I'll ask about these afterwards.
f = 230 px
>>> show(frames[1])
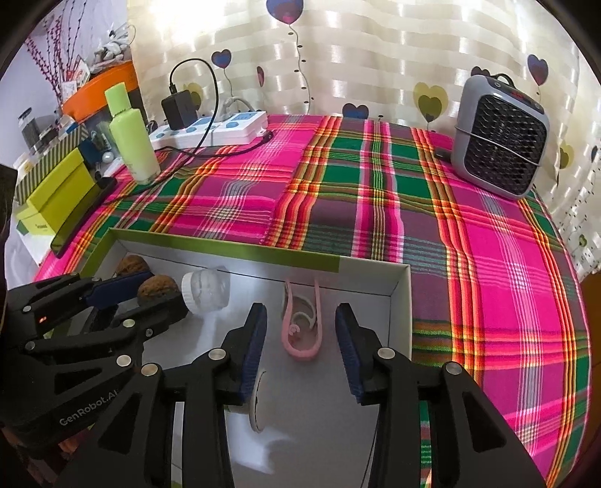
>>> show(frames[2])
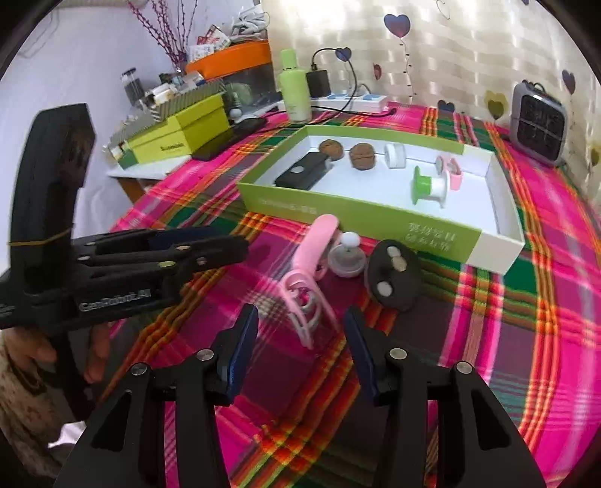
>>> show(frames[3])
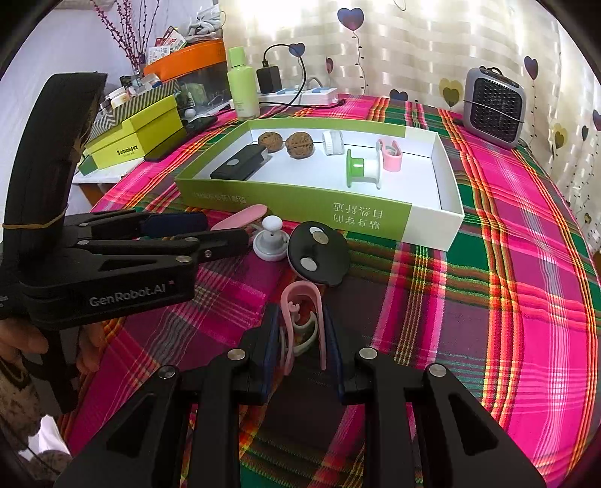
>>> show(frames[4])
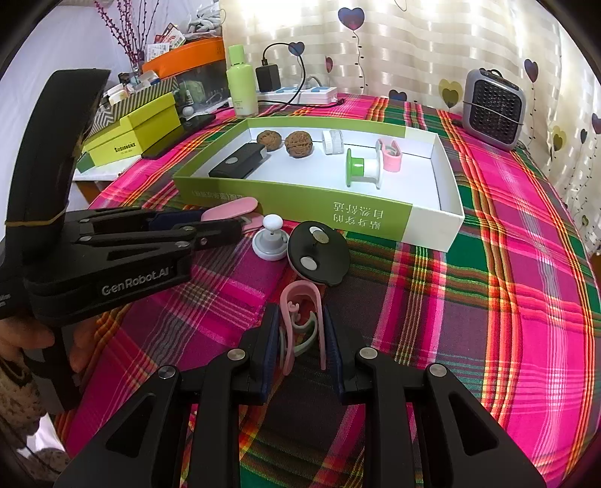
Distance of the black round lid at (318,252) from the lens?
approximately 13.5 centimetres
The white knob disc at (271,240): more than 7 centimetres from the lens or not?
yes
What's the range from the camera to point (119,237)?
approximately 8.8 centimetres
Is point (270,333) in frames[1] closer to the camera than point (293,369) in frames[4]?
no
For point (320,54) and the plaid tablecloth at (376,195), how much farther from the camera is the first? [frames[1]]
approximately 7.3 centimetres
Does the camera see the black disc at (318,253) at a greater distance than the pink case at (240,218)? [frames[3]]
no
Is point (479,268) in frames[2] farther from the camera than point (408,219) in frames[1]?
no
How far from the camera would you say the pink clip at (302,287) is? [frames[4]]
approximately 12.1 centimetres
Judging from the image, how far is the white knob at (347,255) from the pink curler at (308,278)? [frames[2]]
approximately 3.0 centimetres
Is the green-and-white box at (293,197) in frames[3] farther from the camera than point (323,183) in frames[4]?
no
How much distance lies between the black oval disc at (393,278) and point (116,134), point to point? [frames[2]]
approximately 70.4 centimetres
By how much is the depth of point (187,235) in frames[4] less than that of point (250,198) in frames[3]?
5.7 centimetres
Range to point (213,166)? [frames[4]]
approximately 23.2 centimetres
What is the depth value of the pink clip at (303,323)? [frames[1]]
approximately 11.6 centimetres
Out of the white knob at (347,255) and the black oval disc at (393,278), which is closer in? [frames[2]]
the black oval disc
